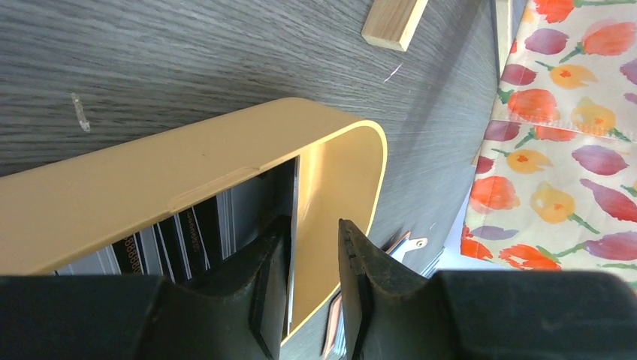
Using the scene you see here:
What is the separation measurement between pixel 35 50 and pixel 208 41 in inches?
1.82

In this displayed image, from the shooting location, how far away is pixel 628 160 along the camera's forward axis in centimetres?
21.5

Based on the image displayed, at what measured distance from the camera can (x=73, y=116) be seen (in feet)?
0.280

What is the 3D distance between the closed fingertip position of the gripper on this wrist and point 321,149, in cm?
4.2

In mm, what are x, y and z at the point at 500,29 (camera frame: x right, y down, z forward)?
(205, -171, 361)

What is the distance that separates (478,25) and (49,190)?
377 millimetres

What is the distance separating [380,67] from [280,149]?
136 millimetres

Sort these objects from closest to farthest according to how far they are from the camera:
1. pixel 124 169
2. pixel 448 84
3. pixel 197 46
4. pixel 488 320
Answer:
pixel 488 320 < pixel 124 169 < pixel 197 46 < pixel 448 84

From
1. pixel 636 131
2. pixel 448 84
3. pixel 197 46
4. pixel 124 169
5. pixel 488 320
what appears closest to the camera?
pixel 488 320

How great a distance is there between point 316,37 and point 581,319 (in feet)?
0.468

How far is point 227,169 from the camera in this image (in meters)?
0.083

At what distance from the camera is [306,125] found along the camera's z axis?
11.2 cm

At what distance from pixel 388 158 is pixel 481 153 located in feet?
0.238

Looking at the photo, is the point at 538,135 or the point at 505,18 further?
the point at 505,18

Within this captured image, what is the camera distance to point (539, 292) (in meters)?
0.033

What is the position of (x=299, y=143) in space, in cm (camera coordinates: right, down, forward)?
(-0.6, -1.2, 9.9)

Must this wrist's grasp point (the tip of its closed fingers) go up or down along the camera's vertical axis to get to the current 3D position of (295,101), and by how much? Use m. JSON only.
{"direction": "up", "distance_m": 0.051}

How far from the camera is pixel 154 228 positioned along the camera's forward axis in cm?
9.3

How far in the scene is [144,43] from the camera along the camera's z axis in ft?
0.300

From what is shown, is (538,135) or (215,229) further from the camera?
(538,135)

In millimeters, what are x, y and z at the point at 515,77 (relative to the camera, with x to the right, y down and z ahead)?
(148, -79, 242)

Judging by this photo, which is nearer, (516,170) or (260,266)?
(260,266)

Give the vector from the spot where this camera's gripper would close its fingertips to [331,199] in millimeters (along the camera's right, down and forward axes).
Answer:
(10, -8, 34)

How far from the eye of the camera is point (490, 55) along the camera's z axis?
41.4 cm

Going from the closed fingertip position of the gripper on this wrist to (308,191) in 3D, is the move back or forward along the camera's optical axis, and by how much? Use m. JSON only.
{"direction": "forward", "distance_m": 0.037}

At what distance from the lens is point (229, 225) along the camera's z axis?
0.391ft

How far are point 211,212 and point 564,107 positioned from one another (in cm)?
25.3
